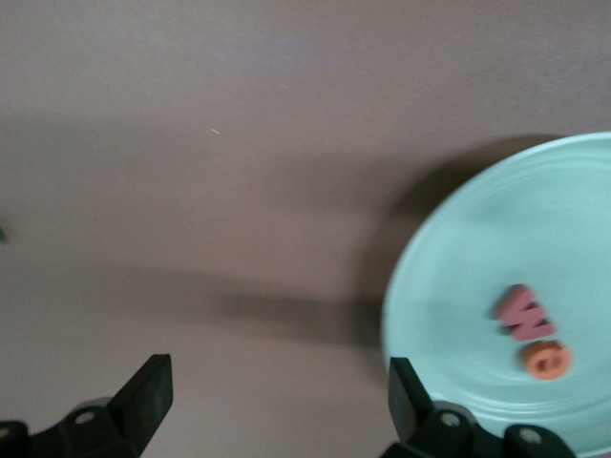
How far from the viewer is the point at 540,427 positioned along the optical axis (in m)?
0.097

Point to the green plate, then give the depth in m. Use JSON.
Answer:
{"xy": [476, 248], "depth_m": 0.206}

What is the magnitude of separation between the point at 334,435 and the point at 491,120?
229mm

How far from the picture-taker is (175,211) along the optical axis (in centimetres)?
21.3

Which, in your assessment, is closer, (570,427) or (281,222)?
(281,222)

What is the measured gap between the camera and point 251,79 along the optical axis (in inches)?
7.44

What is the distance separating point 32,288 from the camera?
0.233 m

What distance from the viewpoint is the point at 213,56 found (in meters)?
0.186

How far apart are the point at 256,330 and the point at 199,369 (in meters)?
0.052

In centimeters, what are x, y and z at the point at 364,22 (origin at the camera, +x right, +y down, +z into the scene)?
(2.7, -10.1, 17.9)

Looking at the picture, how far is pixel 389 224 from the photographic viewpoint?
210 millimetres

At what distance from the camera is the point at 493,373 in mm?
233

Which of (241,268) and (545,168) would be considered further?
(241,268)

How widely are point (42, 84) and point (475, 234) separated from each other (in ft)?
0.807

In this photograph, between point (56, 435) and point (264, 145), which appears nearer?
point (56, 435)

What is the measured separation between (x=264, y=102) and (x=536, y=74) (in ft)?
0.450

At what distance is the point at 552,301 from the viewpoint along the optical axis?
21.7cm

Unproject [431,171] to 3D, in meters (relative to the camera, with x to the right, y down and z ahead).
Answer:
(0.067, -0.032, 0.199)
